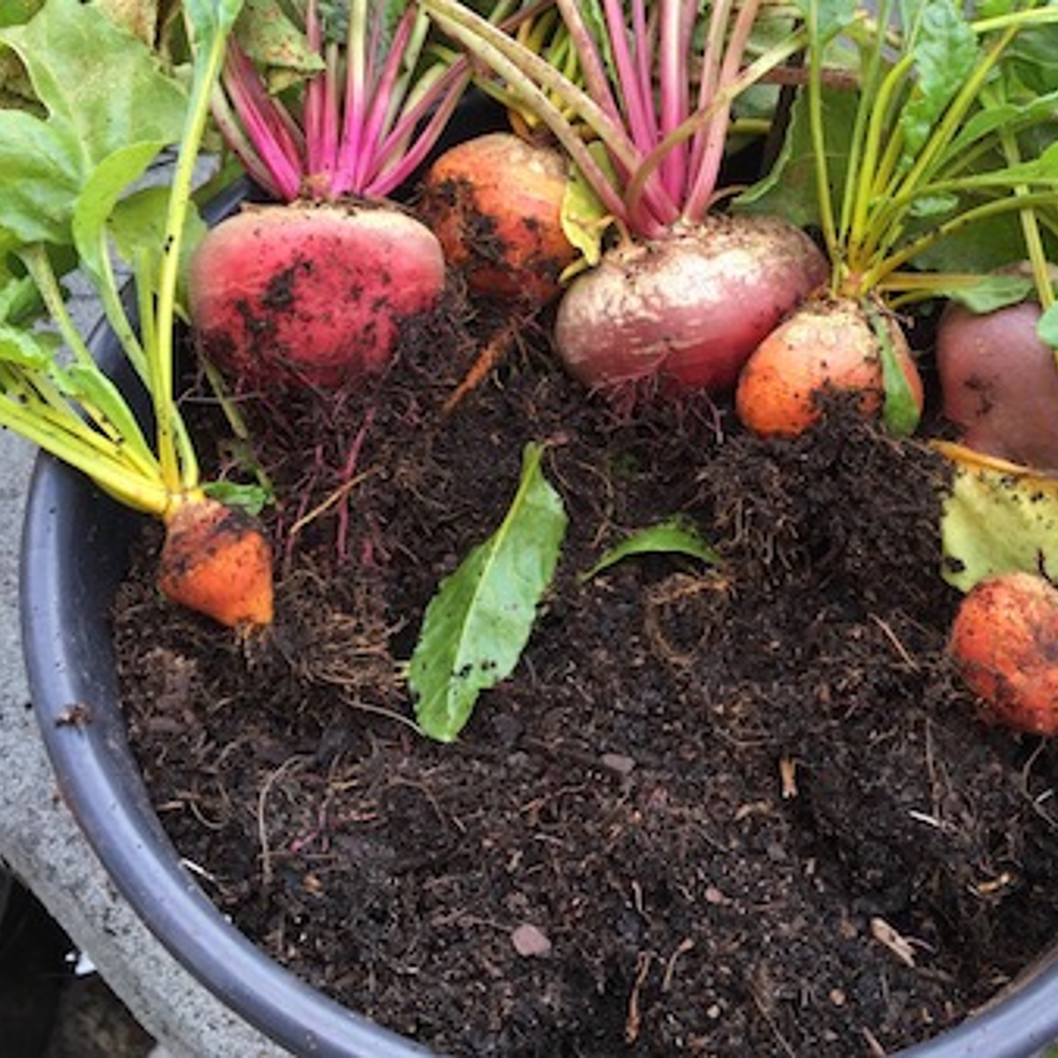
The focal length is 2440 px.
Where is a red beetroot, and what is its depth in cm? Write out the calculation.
Location: (687, 305)
Edge pixels: (558, 352), (818, 251)
Span in the image = sqrt((818 - 558)**2 + (352 - 251)**2) = 279 px
Physical span ~ 8.6 cm
Distance = focal length * physical span / span in the image = 2440 * 8.6 / 279 = 75.2 cm
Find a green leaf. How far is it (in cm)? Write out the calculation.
Location: (486, 605)
Edge pixels: (427, 734), (539, 446)
Span in the image = sqrt((539 - 427)**2 + (734 - 446)**2) = 309 px
Physical span ~ 9.2 cm
Distance = focal length * physical span / span in the image = 2440 * 9.2 / 309 = 72.6 cm
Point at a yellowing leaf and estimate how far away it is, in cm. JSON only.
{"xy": [1047, 536], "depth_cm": 72.9}
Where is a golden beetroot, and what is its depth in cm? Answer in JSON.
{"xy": [1028, 655], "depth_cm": 68.8}
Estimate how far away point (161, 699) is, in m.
0.708
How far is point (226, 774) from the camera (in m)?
0.705
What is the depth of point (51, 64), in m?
0.729
